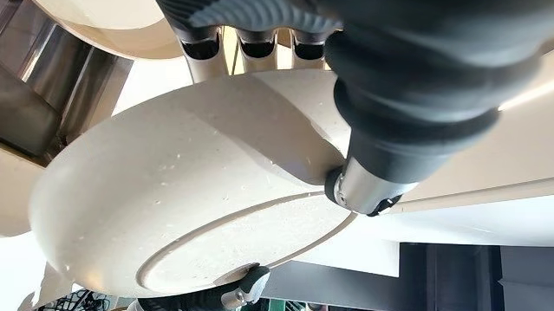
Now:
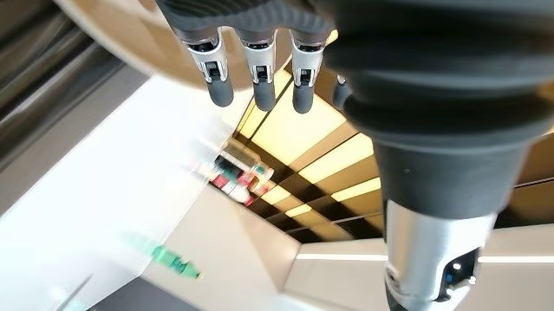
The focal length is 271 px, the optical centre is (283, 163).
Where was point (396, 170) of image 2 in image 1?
on the gripper
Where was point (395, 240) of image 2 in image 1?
on the gripper
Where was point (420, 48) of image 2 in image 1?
on the gripper
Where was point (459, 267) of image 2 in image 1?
on the gripper
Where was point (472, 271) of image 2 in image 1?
on the gripper
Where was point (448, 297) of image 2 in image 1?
on the gripper
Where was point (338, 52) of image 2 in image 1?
on the gripper
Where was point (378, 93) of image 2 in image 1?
on the gripper
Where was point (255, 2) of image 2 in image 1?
on the gripper
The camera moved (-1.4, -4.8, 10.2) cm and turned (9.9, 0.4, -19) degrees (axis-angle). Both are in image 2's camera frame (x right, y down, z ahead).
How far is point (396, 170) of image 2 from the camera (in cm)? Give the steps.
In image 1: it moves with the camera, so can't triangulate
Estimated depth: about 6.6 cm
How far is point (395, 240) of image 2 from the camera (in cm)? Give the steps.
In image 1: it moves with the camera, so can't triangulate
Estimated depth: about 7.9 cm
